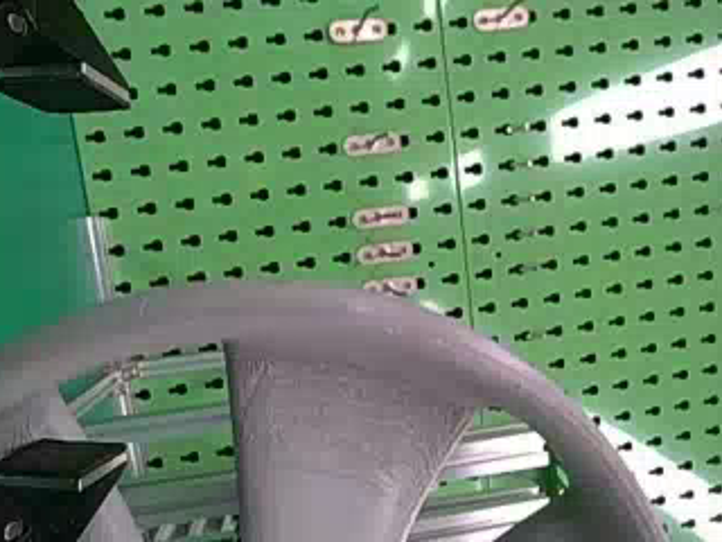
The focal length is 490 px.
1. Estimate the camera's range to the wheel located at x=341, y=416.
0.158 m
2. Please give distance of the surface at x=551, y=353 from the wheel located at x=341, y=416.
0.642 m
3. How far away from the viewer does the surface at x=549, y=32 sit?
0.683 m
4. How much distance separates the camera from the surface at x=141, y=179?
0.635 m
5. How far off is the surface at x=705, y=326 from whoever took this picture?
0.752 m
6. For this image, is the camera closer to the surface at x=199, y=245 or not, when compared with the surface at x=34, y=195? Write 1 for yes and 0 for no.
0
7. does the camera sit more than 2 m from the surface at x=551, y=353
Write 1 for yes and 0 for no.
0
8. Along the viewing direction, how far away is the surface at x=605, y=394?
0.742 m
